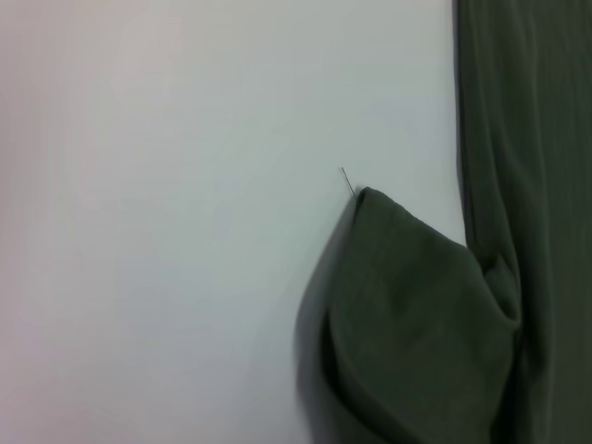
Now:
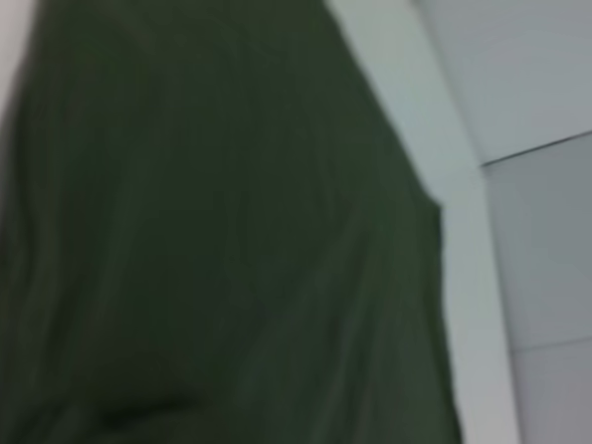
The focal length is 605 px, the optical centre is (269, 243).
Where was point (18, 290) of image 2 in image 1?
[483, 192]
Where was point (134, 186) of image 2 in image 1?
[525, 112]
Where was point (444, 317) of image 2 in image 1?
out of view
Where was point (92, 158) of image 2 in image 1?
[500, 98]
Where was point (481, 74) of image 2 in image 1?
out of view
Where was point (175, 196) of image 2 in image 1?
[548, 114]
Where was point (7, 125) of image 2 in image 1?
[456, 87]
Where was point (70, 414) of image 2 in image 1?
[522, 269]
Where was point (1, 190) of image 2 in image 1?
[462, 131]
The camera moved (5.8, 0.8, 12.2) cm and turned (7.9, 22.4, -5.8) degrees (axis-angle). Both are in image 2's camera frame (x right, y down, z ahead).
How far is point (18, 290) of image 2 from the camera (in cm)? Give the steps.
Match in image 1: (483, 192)
Lens distortion: small
Without the rotation = (483, 192) rotated by (-7.9, -22.4, 5.8) degrees = (238, 286)
Shift in x = 238 − 18 = 220 px
Pixels from centre = 238 − 269 = -31 px
Depth = (focal length × move right − pixels from centre × move ahead) ÷ shift = (605 × 5.8 − (-31) × 12.2) ÷ 220 = (3509 − (-378.2)) ÷ 220 = 3887.2 ÷ 220 = 17.7 cm
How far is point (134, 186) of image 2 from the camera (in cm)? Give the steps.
Match in image 1: (525, 112)
Lens distortion: small
Without the rotation = (525, 112) rotated by (-7.9, -22.4, 5.8) degrees = (279, 218)
Shift in x = 279 − 134 = 145 px
Pixels from centre = 279 − 269 = 10 px
Depth = (focal length × move right − pixels from centre × move ahead) ÷ shift = (605 × 5.8 − 10 × 12.2) ÷ 145 = (3509 − 122) ÷ 145 = 3387 ÷ 145 = 23.4 cm
